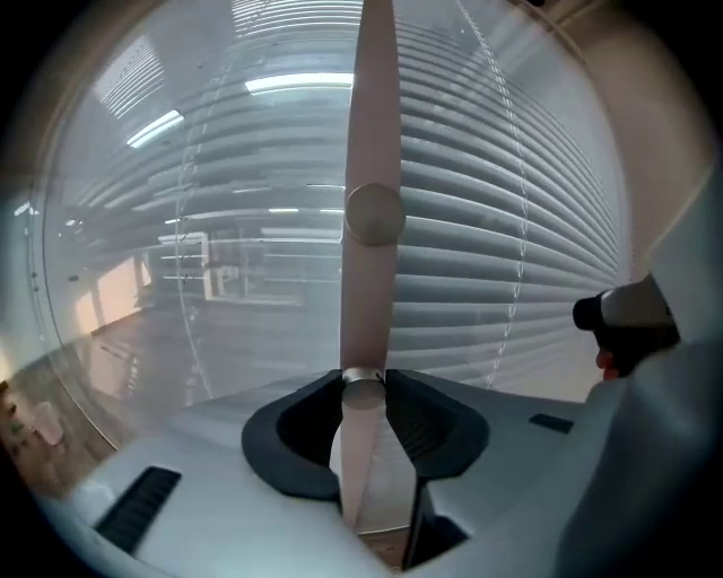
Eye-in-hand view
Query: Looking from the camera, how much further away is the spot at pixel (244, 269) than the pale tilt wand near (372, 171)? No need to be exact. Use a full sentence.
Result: Behind the pale tilt wand near (372, 171), at a greater camera distance, sits the spot at pixel (244, 269), by 27 mm.
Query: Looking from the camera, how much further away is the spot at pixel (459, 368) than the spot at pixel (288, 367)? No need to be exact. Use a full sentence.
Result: Behind the spot at pixel (288, 367), at a greater camera distance, sits the spot at pixel (459, 368), by 24 mm.
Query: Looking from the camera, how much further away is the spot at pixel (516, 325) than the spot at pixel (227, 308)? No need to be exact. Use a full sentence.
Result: Behind the spot at pixel (227, 308), at a greater camera distance, sits the spot at pixel (516, 325), by 41 mm.
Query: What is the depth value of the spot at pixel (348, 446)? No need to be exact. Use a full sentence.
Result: The spot at pixel (348, 446) has a depth from the camera of 116 mm.
